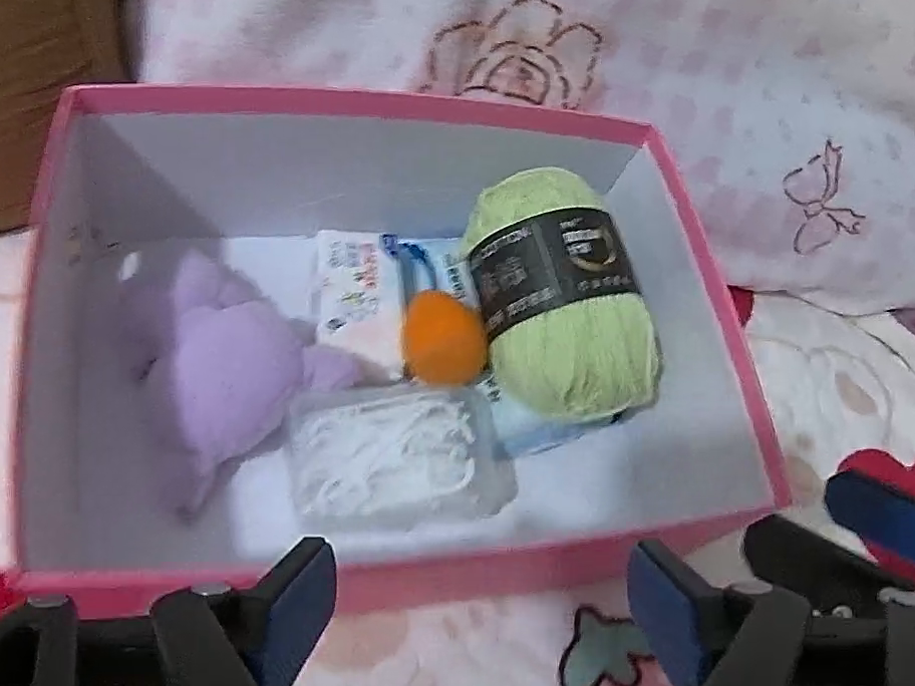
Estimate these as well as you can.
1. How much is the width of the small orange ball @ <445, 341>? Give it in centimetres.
approx. 3.8 centimetres
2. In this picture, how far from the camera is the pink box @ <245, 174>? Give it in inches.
approx. 13.0 inches
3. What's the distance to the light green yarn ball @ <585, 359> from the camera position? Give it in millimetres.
approx. 314 millimetres
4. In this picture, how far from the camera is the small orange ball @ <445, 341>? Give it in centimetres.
approx. 33.7 centimetres
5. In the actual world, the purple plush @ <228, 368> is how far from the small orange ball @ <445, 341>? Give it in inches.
approx. 3.8 inches
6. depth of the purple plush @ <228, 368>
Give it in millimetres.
approx. 302 millimetres
